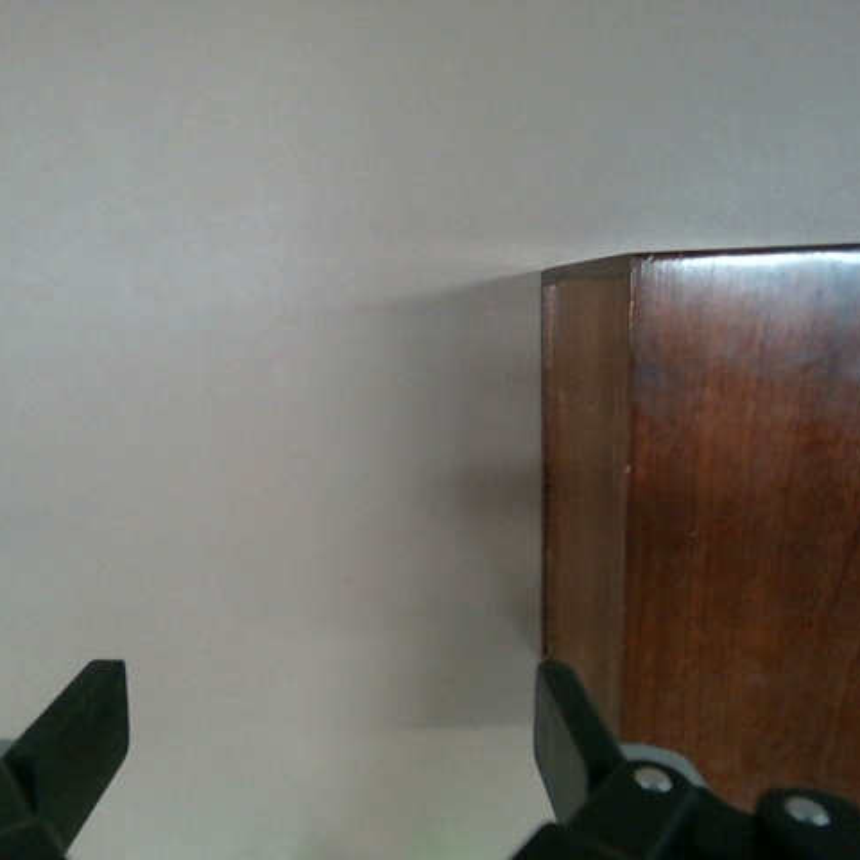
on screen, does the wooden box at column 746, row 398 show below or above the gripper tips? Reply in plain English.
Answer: In the photo, the wooden box at column 746, row 398 is above the gripper tips.
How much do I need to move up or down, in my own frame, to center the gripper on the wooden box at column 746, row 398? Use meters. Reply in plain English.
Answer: 0.065 meters up in the wrist view.
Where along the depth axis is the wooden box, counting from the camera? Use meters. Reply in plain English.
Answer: It's about 0.367 meters away.
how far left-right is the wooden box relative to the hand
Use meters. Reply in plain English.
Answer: That's 0.207 meters right.
